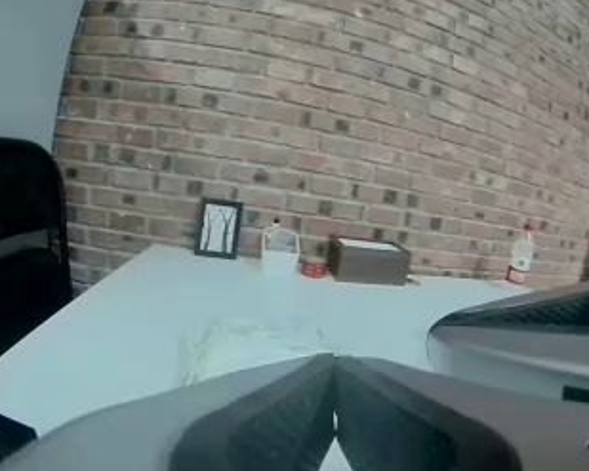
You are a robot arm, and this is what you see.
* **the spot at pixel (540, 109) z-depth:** 78.3 cm
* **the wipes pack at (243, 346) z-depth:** 30.0 cm
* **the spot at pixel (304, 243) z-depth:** 82.1 cm
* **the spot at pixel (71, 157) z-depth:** 70.3 cm
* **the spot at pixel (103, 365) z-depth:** 31.5 cm
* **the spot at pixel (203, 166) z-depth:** 74.7 cm
